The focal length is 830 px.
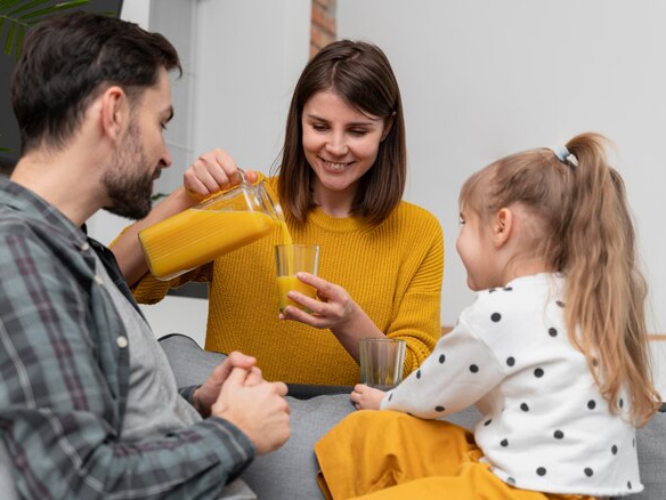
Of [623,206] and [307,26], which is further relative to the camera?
[307,26]

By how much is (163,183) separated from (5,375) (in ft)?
11.2

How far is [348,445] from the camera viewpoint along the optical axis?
1313mm

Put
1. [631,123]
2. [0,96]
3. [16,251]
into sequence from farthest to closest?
[631,123]
[0,96]
[16,251]

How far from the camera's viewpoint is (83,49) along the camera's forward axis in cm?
112

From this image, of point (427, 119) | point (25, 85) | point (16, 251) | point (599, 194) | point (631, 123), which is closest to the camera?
point (16, 251)

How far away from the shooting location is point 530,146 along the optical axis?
4150mm

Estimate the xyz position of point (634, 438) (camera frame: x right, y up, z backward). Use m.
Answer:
(0.47, -0.30, -1.30)

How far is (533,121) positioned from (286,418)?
11.0 feet

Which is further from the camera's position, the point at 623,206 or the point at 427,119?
the point at 427,119

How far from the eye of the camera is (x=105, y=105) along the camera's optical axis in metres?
1.10

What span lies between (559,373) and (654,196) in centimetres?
279

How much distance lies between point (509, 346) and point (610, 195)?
0.32 metres

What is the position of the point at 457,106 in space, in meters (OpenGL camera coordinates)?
(0.67, 0.77, -4.45)

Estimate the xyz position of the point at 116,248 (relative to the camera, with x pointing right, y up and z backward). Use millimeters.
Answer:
(-447, 4, -1709)

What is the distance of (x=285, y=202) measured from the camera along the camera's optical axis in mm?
2051

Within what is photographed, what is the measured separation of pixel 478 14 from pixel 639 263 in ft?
10.5

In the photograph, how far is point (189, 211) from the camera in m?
1.54

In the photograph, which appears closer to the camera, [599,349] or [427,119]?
[599,349]

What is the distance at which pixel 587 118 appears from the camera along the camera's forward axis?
3.96m

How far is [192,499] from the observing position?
96cm

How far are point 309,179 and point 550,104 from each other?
7.79 ft

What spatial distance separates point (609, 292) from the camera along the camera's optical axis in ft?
4.16
